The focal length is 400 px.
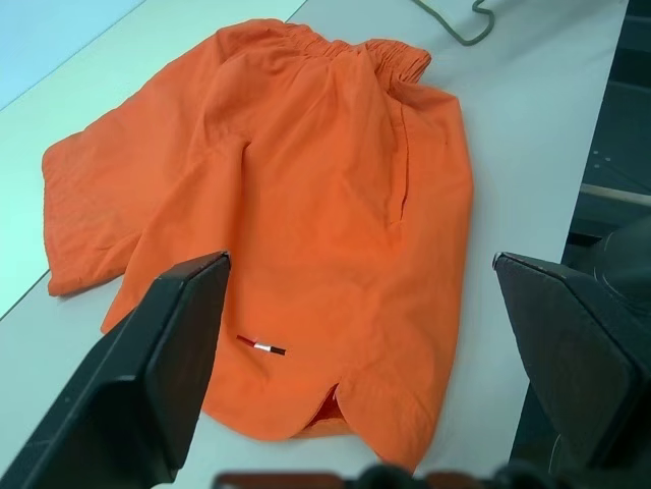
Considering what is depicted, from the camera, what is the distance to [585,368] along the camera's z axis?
6.9cm

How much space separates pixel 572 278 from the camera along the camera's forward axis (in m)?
0.078

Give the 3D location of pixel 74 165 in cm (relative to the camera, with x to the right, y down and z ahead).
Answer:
(-26.3, -8.4, 41.7)

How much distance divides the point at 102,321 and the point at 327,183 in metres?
0.215

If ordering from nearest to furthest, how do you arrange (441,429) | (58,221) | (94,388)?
(94,388), (441,429), (58,221)

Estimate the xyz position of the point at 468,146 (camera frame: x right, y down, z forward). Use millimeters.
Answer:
(122, -86, 343)

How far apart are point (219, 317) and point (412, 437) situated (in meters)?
0.165

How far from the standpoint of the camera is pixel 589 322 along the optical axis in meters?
0.068

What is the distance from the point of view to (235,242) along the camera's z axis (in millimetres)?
326

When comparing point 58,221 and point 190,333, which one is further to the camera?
point 58,221

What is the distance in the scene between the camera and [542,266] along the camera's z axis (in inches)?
3.41

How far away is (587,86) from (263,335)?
0.343 metres

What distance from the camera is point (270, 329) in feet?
0.910

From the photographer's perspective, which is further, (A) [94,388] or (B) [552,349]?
(B) [552,349]

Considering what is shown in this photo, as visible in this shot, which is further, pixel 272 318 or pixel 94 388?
pixel 272 318

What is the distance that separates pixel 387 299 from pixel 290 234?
100mm

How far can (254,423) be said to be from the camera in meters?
0.248

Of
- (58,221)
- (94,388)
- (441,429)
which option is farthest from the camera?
(58,221)

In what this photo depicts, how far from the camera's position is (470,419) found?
22.1 centimetres

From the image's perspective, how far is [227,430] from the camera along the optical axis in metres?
0.257

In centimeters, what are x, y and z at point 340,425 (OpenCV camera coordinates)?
(0.9, 10.4, 23.1)

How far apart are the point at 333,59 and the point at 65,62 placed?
429 millimetres

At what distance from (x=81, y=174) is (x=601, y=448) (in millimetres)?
465
